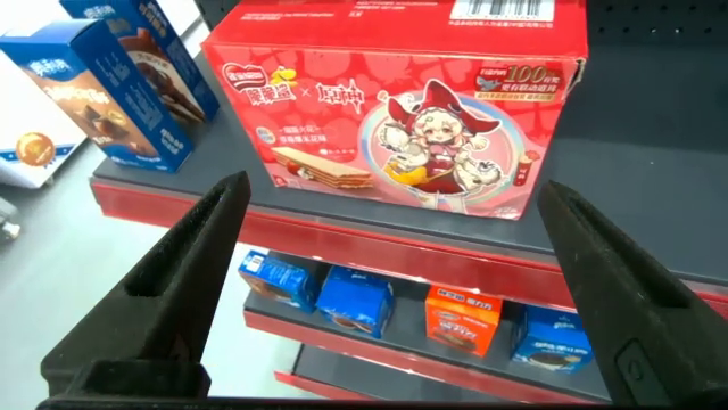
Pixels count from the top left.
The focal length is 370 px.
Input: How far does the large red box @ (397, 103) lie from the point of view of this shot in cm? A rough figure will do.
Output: Maybe 23cm.
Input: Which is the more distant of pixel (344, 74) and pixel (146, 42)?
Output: It's pixel (146, 42).
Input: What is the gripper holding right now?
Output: The gripper doesn't appear to be holding anything; its fingers are open.
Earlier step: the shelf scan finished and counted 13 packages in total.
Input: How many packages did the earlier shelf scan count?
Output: 13 packages
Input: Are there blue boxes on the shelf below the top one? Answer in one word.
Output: Yes
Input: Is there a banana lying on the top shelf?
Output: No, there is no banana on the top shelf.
